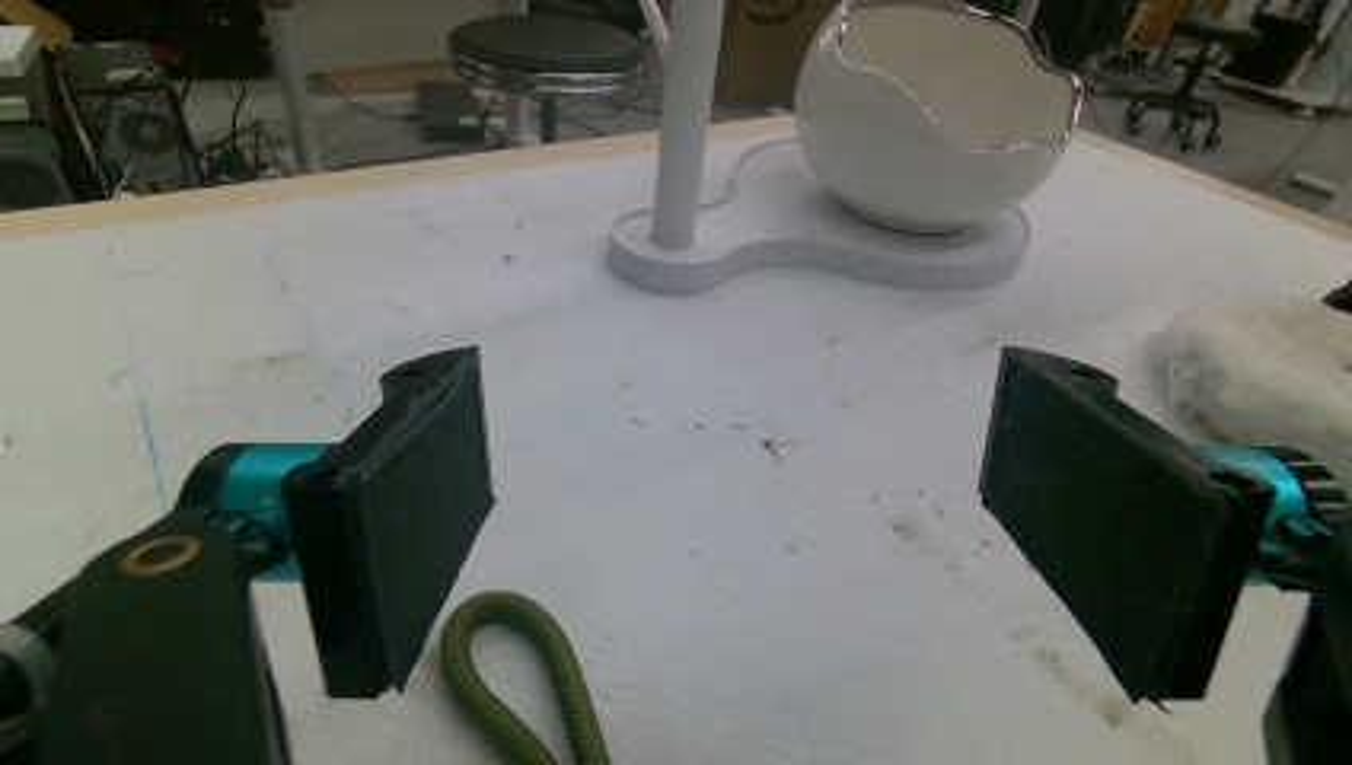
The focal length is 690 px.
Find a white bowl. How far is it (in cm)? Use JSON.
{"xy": [970, 109], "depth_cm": 36.6}
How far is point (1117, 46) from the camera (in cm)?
351.5
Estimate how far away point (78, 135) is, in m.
1.219
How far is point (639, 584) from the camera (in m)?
0.190
